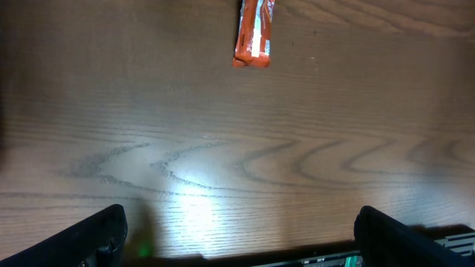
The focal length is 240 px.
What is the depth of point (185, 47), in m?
0.313
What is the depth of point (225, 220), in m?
0.388
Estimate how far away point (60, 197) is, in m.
0.319
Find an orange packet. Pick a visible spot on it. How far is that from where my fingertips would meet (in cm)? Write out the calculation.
Where the fingertips would meet: pixel (236, 219), depth ≈ 9.5 cm
Orange packet: pixel (253, 44), depth ≈ 30.7 cm
Ahead = object depth - fingertip depth = 30.7 - 9.5 = 21.2 cm
Right of the fingertips ≈ 1.9 cm
Down from the fingertips ≈ -14.8 cm
Straight-line distance = √(ahead² + right² + down²) = √(21.2² + 1.9² + (-14.8)²) = 25.9 cm
